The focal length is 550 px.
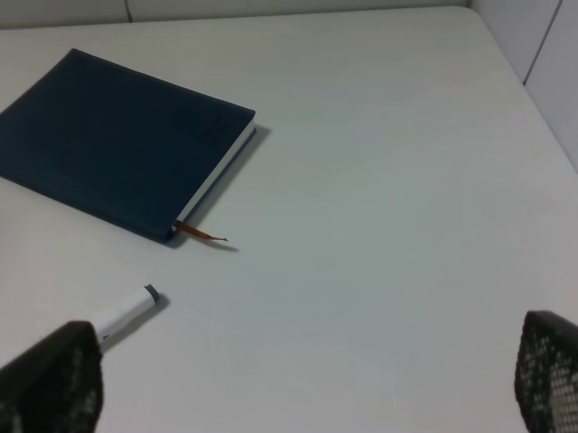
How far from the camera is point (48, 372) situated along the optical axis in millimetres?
101

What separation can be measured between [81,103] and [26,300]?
205mm

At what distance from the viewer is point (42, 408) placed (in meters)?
0.100

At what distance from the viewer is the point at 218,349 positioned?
38.9cm

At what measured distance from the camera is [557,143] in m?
0.535

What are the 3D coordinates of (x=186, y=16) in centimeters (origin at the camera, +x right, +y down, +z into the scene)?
(-12.2, -23.5, 64.8)

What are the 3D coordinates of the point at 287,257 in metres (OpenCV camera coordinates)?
(-0.003, 0.032, 0.441)

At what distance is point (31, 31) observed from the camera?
2.061 feet

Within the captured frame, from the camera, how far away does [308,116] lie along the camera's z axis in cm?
55.1

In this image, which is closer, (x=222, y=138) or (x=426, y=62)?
(x=222, y=138)

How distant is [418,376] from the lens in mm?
380

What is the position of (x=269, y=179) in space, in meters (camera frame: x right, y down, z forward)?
(-0.019, -0.035, 0.496)

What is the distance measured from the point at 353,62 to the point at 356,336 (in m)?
0.336

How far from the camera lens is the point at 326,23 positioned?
0.659 m

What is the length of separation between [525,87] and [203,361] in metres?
0.441

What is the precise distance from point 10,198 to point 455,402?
388mm

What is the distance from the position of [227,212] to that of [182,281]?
0.076 meters

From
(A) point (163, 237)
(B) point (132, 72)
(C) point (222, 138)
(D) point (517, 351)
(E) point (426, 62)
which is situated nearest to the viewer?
(D) point (517, 351)

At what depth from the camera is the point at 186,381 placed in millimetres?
374

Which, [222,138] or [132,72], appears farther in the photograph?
[132,72]

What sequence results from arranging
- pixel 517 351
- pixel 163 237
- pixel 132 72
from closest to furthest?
pixel 517 351 < pixel 163 237 < pixel 132 72

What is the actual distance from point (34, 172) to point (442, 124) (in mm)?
380

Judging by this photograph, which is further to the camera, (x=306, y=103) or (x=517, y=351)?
(x=306, y=103)
